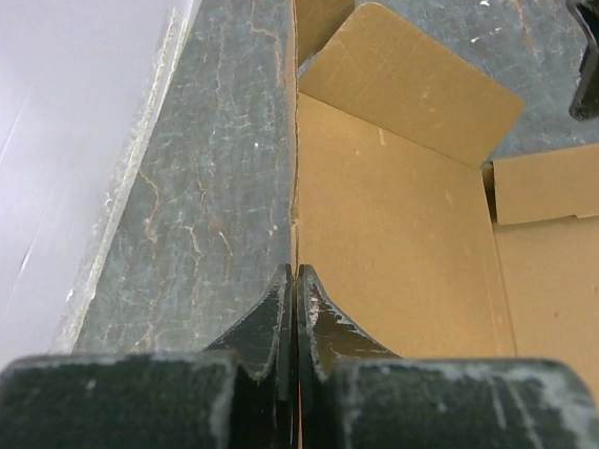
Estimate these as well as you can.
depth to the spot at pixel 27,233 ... 0.416 metres
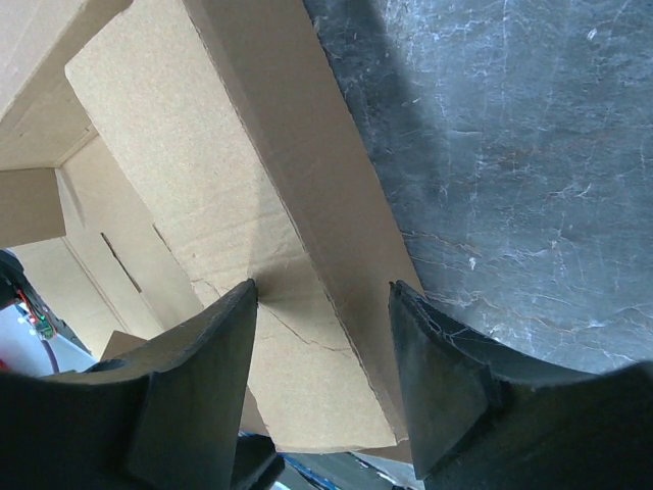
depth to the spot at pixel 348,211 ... 0.146 metres
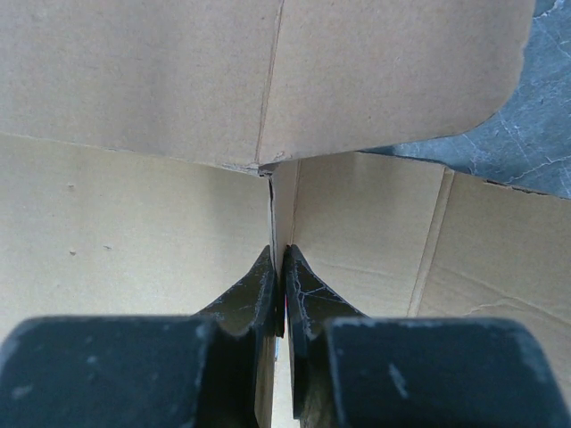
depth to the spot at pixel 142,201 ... 0.172 metres
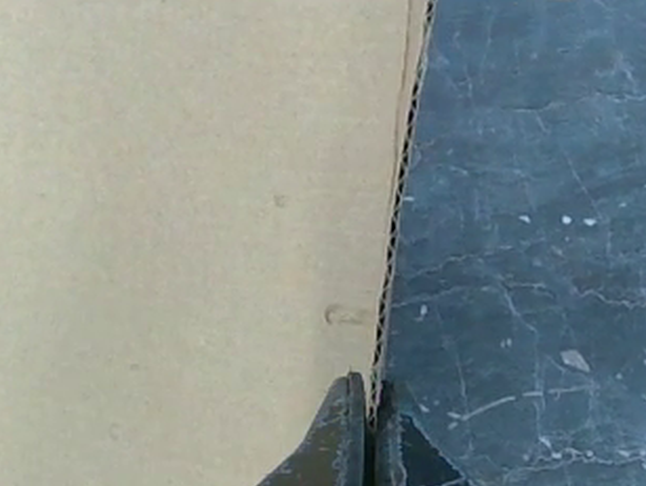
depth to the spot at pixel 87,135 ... 0.200 metres
